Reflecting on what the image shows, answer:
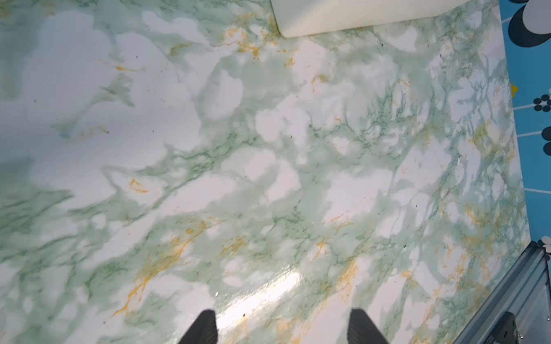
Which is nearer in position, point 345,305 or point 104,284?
point 104,284

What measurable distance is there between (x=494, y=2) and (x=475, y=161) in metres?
0.305

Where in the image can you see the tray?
(359,3)

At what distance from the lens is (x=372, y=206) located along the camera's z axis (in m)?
0.307

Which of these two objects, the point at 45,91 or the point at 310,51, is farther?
the point at 310,51

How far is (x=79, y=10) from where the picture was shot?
0.549 feet

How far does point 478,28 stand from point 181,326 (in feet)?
1.964

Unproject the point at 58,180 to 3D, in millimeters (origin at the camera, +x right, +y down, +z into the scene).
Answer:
(-126, 5, 160)

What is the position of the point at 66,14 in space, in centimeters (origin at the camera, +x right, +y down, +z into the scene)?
(-12.5, -8.8, 16.4)

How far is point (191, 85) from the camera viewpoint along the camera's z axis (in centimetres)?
20.2

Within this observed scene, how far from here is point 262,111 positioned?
0.234 meters

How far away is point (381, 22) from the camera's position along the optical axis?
0.309m

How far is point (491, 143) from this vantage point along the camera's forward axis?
1.586ft

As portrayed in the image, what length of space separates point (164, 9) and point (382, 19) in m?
0.220

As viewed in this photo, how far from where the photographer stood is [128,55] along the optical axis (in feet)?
0.593

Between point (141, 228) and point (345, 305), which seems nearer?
point (141, 228)

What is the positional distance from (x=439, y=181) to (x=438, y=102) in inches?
4.15

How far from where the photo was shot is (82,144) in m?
0.166
